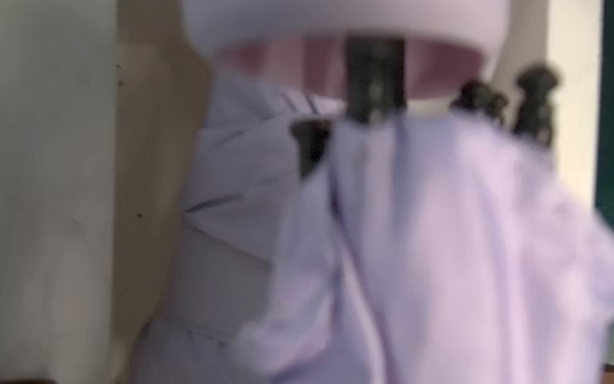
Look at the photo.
Where along the depth axis is point (x=47, y=11), counting from the camera? I need it in inches. 4.3 inches
Tell me the distance between the camera and point (x=22, y=22). I need it in inches. 4.0 inches
What is the depth value of point (x=87, y=127)? I need it in inches. 4.7 inches
Please tell me the depth of point (x=64, y=289) as seen from the camera. I need it in inches. 4.5 inches
Depth estimate for point (x=1, y=344), please. I need it in inches. 3.9 inches
distance from camera to point (x=21, y=345)? I need it in inches. 4.0 inches
Estimate the distance from the camera to point (x=590, y=74). I need it in inches. 4.2 inches
